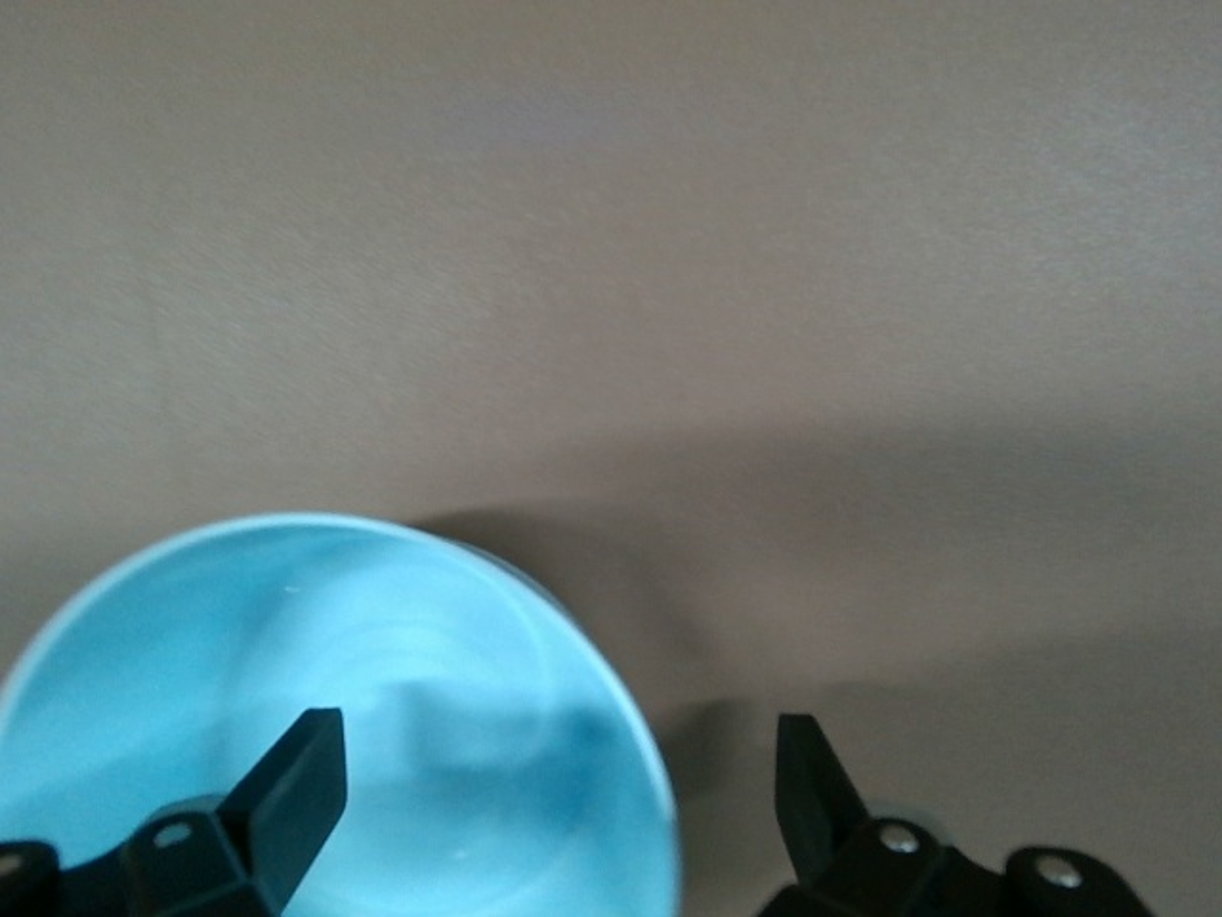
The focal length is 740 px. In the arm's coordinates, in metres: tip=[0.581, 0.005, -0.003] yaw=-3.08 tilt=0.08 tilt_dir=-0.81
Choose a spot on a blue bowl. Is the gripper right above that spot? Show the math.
Blue bowl: pixel (510, 788)
Going straight down, the gripper lands at: (567, 730)
Gap right in the picture: about -0.013 m
Gap up in the picture: about -0.012 m
Picture right, in the arm's axes = (cos(yaw), sin(yaw)) = (cos(-3.08), sin(-3.08)) = (-0.998, -0.062)
Picture up, in the arm's axes = (-sin(yaw), cos(yaw)) = (0.062, -0.998)
Move = gap right * picture right + gap up * picture up = -0.013 * (-0.998, -0.062) + (-0.012) * (0.062, -0.998) = (0.012, 0.013) m
Target = tip + move = (0.581, 0.005) + (0.012, 0.013) = (0.593, 0.018) m
Distance to move = sqrt(0.012^2 + 0.013^2) = 0.018 m
Lined up (within 0.02 m)? 0.018 < 0.02, so yes
